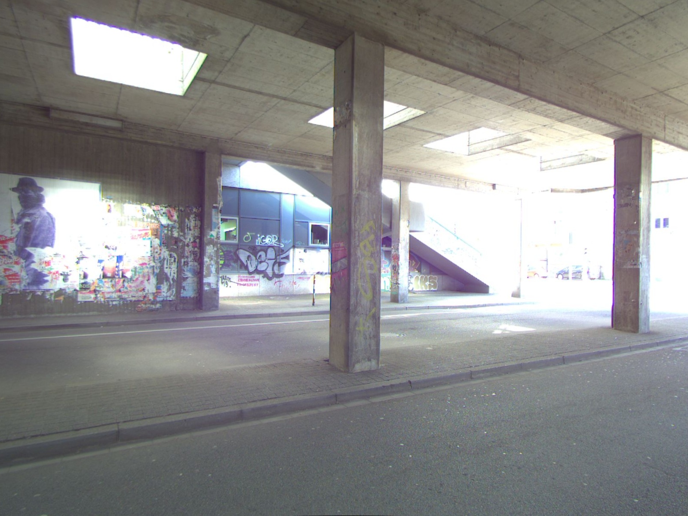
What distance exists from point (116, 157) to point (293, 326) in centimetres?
661

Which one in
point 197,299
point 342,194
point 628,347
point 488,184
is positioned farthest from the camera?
point 488,184

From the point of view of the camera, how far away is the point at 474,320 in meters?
10.7

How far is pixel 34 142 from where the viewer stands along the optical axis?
10.4 meters

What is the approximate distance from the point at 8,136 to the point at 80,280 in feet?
11.8

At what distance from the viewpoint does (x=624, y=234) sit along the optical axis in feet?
29.6

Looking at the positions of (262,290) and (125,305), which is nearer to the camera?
(125,305)

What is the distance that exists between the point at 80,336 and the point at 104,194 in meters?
4.59

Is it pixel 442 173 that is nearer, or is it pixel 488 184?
pixel 442 173

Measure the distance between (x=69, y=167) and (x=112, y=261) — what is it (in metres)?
2.48

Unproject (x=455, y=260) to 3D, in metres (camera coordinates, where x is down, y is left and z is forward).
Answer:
(0.13, -5.25, 19.90)

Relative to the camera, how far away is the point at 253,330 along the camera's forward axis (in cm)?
880

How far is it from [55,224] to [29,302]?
1931mm

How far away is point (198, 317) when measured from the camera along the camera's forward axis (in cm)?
1104

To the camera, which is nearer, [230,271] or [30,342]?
[30,342]

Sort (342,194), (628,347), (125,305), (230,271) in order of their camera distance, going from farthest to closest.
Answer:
(230,271) → (125,305) → (628,347) → (342,194)

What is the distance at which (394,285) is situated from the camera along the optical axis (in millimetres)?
15906

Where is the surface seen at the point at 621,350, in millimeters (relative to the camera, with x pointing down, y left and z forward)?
(1506, -4702, 7088)

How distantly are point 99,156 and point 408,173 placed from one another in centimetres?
1019

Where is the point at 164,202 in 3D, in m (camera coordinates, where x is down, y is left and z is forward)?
(-1.49, 5.00, 11.90)

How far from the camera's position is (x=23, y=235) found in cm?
1032

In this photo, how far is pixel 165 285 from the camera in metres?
12.0

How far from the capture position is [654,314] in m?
12.3
